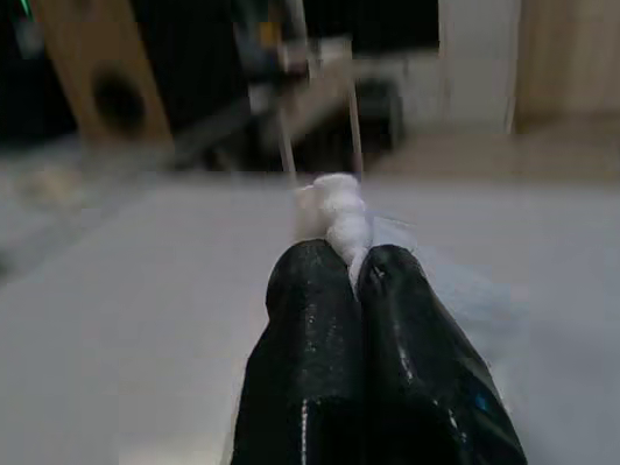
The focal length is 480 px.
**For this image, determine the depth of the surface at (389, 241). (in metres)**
about 0.097 metres

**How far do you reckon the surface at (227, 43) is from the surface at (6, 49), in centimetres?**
about 43.4 centimetres

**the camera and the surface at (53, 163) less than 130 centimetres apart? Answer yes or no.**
yes

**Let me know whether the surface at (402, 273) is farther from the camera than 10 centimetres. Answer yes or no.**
no

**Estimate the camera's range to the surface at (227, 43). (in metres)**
about 0.934 metres

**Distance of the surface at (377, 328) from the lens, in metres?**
about 0.067 metres

